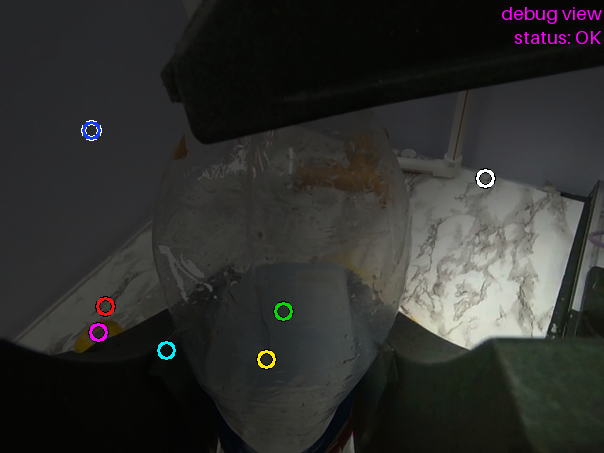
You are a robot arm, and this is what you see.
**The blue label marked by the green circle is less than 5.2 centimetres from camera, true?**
No

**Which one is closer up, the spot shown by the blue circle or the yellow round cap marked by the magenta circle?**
The yellow round cap marked by the magenta circle is in front.

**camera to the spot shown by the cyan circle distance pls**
The camera is 7.6 centimetres from the spot shown by the cyan circle.

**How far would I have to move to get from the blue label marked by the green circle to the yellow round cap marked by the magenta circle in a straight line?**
They're about 54.9 centimetres apart.

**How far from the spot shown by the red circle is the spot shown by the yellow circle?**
Approximately 66.4 centimetres.

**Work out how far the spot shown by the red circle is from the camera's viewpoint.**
63.9 centimetres or so.

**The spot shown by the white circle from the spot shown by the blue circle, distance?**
Looks like 72.8 centimetres.

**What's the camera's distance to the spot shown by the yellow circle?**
Maybe 7.8 centimetres.

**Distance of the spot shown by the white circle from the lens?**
It's about 72.8 centimetres away.

